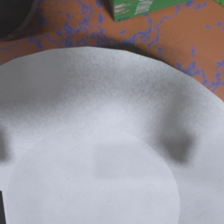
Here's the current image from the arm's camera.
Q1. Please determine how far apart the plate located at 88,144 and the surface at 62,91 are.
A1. 3.4 cm

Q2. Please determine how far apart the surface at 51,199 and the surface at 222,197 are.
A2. 9.4 cm

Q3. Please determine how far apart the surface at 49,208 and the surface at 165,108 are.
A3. 8.8 cm

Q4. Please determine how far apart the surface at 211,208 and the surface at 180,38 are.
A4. 9.3 cm

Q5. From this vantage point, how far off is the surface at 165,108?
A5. 10.1 cm

